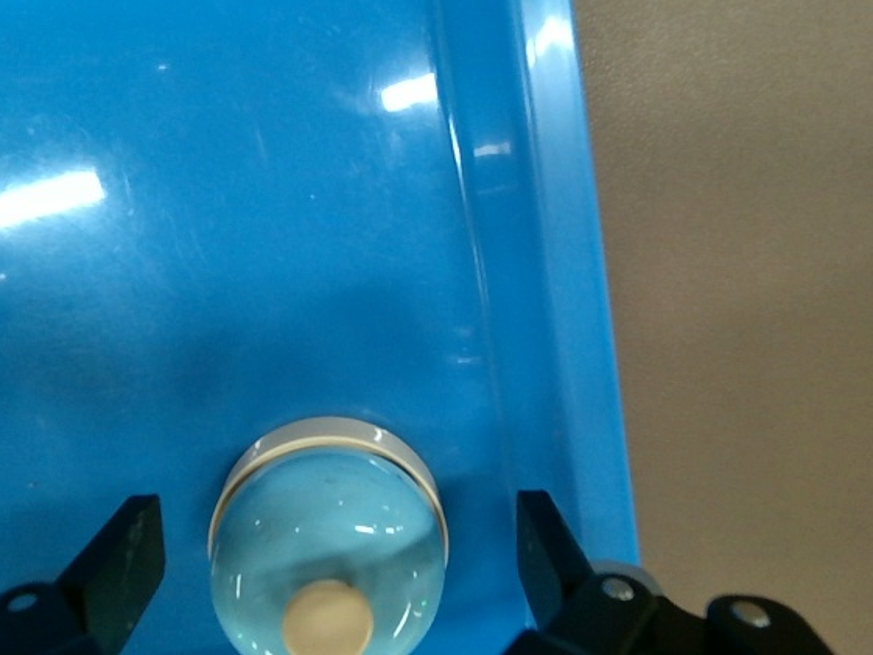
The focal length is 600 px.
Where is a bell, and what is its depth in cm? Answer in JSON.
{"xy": [330, 523], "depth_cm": 13.9}
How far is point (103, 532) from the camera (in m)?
0.129
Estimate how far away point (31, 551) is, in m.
0.170
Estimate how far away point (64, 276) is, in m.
0.159
